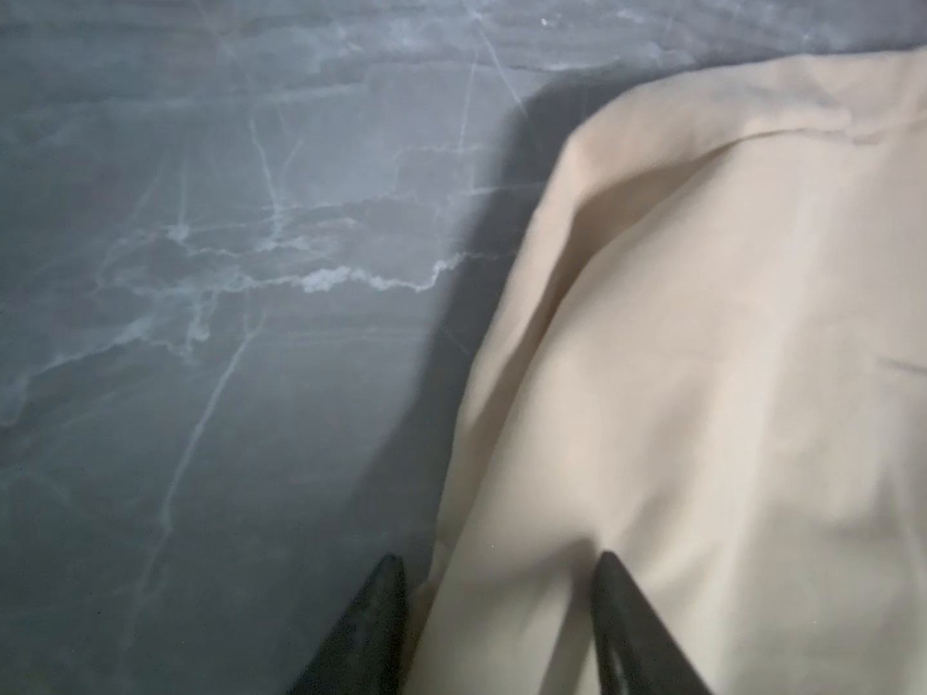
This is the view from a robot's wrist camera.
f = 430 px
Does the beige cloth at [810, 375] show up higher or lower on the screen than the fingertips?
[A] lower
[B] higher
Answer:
[B]
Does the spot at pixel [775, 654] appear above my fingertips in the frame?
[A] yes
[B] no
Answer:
[B]
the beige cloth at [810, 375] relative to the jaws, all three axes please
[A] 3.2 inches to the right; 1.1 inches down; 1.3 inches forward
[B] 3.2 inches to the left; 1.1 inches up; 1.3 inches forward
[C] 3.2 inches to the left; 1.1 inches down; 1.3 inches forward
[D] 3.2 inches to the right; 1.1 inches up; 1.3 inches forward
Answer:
[D]
